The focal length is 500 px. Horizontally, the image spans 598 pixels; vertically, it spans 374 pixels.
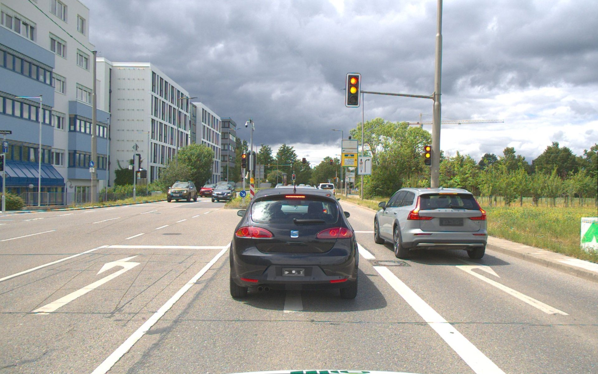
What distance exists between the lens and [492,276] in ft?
28.3

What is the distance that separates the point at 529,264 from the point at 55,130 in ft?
169

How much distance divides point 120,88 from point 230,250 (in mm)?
72842

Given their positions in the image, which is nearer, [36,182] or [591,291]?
[591,291]

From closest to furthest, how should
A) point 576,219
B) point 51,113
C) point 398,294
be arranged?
point 398,294
point 576,219
point 51,113

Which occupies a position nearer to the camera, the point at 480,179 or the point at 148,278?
the point at 148,278

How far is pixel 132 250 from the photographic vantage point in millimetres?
11472

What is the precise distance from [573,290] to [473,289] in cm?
150

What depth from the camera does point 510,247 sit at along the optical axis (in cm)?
1174

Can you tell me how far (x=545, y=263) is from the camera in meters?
9.93

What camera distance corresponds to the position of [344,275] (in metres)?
6.33

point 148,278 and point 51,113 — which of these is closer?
point 148,278

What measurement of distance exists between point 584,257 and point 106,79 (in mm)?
75600

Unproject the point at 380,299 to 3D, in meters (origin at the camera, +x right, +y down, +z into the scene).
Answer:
(1.05, 1.51, 6.91)

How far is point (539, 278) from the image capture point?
843 centimetres

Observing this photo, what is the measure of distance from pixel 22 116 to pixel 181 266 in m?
42.2

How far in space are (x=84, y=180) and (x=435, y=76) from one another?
156ft

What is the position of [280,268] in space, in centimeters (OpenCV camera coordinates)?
(-29, 99, 621)

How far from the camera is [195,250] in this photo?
11.6 m

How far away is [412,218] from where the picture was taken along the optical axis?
33.7ft

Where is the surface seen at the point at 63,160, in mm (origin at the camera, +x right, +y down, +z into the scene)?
(-25709, -2425, 53671)

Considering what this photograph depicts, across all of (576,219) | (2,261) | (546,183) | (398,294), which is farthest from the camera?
(546,183)

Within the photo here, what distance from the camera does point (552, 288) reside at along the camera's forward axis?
763 centimetres
